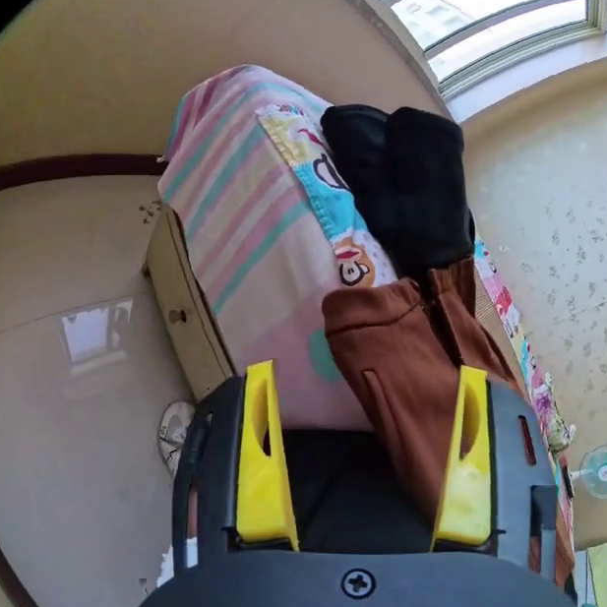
> Can you tell how far the surface at (184,286) is from the camera, in m? Just the number.
0.698
> Camera-to-surface at (576,381) range, in m? Just the number.
1.265
> More than 2.9 m between the camera and the surface at (524,241)? Yes or no?
no
> Depth reading at the surface at (296,153), in m? Just the number.
0.407
> Give the depth of the surface at (258,301) relative to the camera. (in m) Just the number.
0.455
> How far back from the lens is the surface at (365,269), in m? Just the number.
0.369
